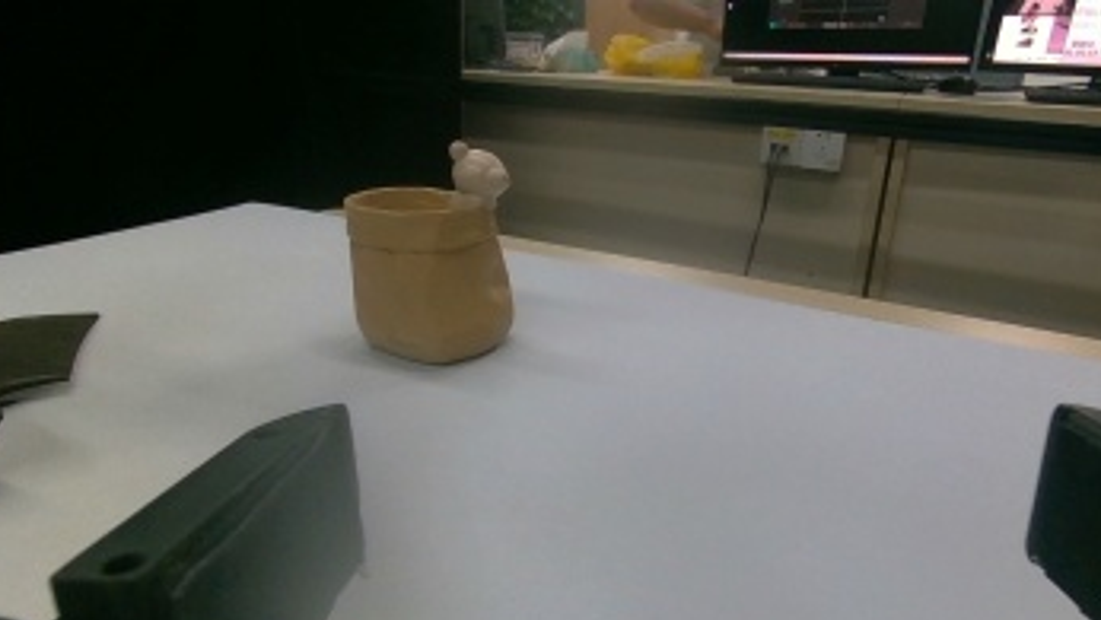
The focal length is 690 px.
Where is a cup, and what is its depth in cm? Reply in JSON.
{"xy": [431, 275], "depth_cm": 33.8}
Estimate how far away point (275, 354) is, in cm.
36.3
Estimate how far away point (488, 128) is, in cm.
174.6
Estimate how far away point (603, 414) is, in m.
0.313
